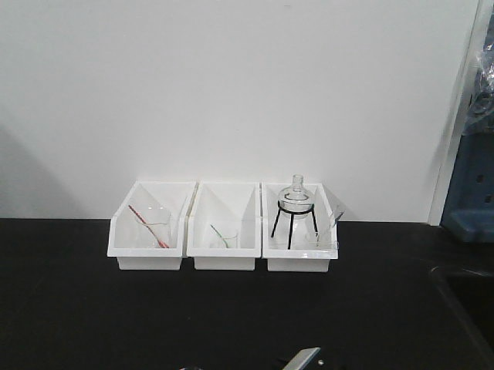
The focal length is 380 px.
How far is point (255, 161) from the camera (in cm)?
94.9
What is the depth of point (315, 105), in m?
0.885
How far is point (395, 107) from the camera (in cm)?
89.4
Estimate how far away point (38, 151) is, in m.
0.945
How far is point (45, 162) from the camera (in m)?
0.962
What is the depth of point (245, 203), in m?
0.982
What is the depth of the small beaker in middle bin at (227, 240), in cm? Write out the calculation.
Opposite edges: (215, 240), (239, 240)
True size ≈ 5.8 cm
Apparent size = 239 - 215 = 24 px
Distance = focal length · true size / apparent size = 380 · 5.8 / 24 = 91.8 cm
